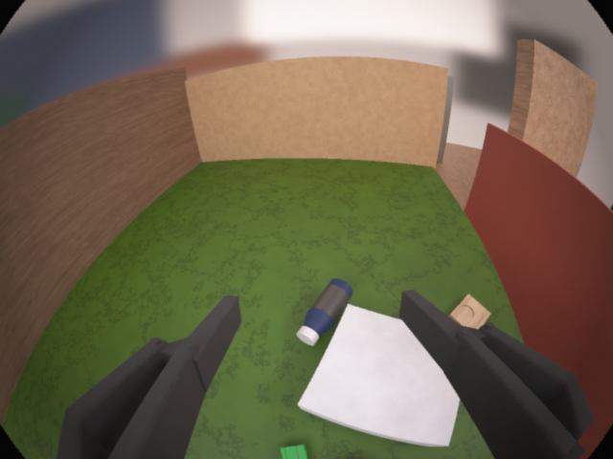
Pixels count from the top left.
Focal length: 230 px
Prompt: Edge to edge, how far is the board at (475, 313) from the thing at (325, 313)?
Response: 6.9 inches.

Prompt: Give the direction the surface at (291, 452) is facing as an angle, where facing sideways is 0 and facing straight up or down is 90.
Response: 90 deg.

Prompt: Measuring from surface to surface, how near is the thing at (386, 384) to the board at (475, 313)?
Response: 1.5 inches.

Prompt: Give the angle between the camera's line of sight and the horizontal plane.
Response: 38 deg.

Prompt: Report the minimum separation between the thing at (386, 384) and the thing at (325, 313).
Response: 0.3 inches.

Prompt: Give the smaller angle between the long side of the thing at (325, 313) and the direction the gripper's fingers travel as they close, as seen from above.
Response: 56 deg.

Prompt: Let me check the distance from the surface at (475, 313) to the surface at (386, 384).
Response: 8.7 inches.

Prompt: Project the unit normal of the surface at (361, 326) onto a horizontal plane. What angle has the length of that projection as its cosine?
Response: 90 deg.

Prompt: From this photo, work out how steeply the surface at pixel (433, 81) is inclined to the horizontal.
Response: 90 deg.

